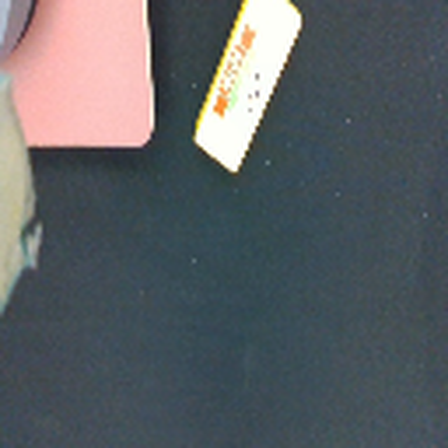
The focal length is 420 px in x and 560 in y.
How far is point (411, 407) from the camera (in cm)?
37.3
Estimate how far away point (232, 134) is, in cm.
27.7
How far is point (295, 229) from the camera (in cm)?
31.8
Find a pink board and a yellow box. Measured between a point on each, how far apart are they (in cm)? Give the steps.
Pink board: at (78, 78), depth ≈ 24.5 cm
Yellow box: at (246, 85), depth ≈ 26.8 cm
Difference in the image plane ≈ 9.7 cm
Depth difference = 26.8 - 24.5 = 2.3 cm
Total distance = √(difference in the image plane² + depth difference²) = √(9.7² + 2.3²) = 10.0 cm
